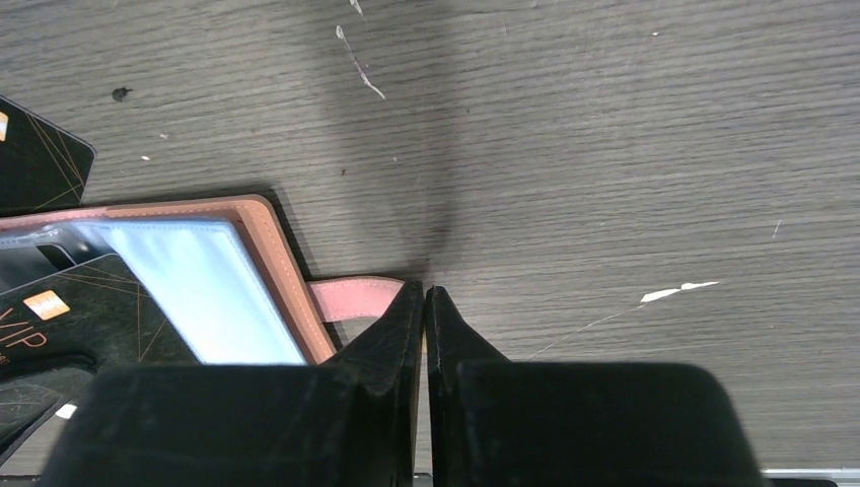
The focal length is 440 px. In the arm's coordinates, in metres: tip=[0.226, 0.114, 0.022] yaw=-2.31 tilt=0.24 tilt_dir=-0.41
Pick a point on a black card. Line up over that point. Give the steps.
Black card: at (46, 157)
Going straight down, the gripper lands at: (427, 268)
Error right in the image: about -0.121 m
Error up in the image: about 0.042 m
Image right, in the arm's axes = (cos(yaw), sin(yaw)) = (cos(-2.31), sin(-2.31)) = (-0.674, -0.739)
Image up, in the arm's axes = (-sin(yaw), cos(yaw)) = (0.739, -0.674)
Move = error right * image right + error up * image up = -0.121 * (-0.674, -0.739) + 0.042 * (0.739, -0.674) = (0.113, 0.061) m
New position = tip + move = (0.226, 0.114) + (0.113, 0.061) = (0.339, 0.175) m
Length of the move = sqrt(0.113^2 + 0.061^2) = 0.128 m
Lined up already (within 0.02 m)? 0.128 >= 0.02, so no
